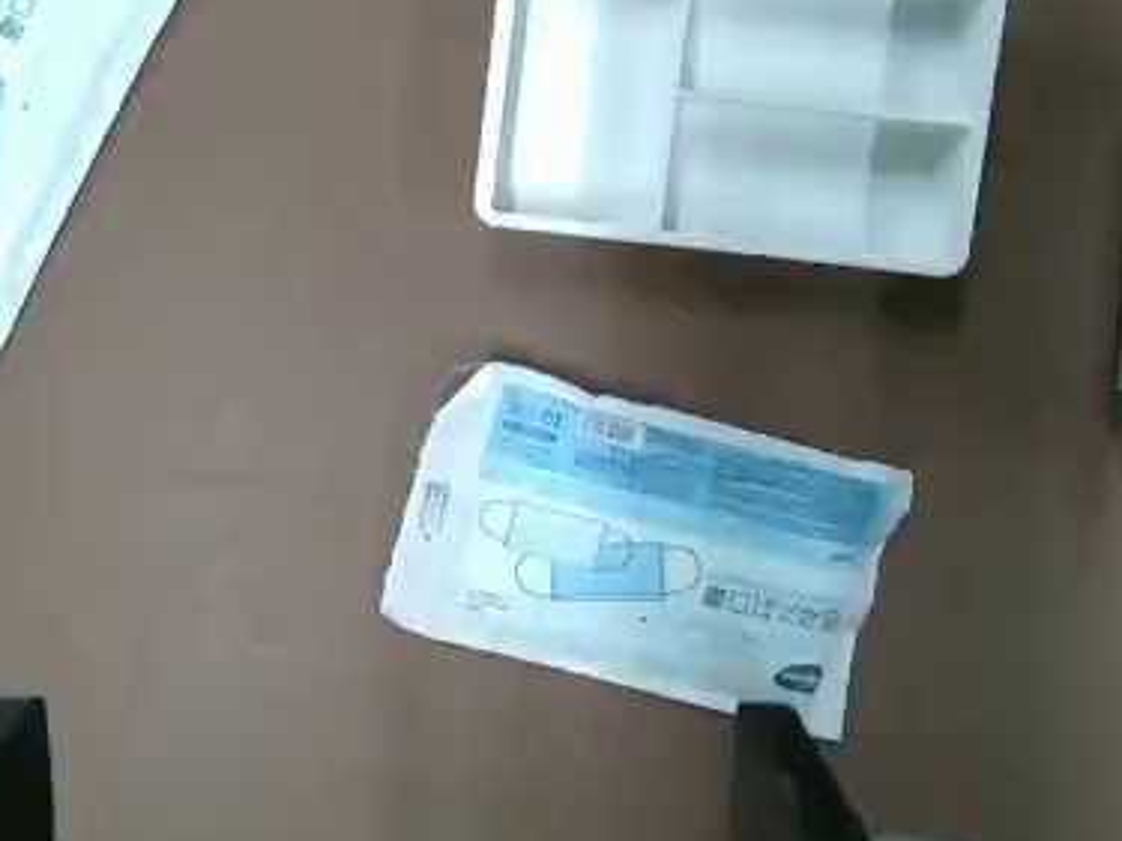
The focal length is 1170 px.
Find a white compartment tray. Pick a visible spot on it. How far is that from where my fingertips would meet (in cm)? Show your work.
Where the fingertips would meet: at (398, 719), depth ≈ 15.6 cm
White compartment tray: at (716, 94), depth ≈ 56.3 cm
Forward = object depth − fingertip depth = 56.3 − 15.6 = 40.7 cm
Right of the fingertips ≈ 13.3 cm
Down from the fingertips ≈ -17.1 cm
Distance = √(forward² + right² + down²) = √(40.7² + 13.3² + (-17.1)²) = 46.1 cm
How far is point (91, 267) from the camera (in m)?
0.583
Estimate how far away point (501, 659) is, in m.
0.599
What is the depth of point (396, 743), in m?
0.604
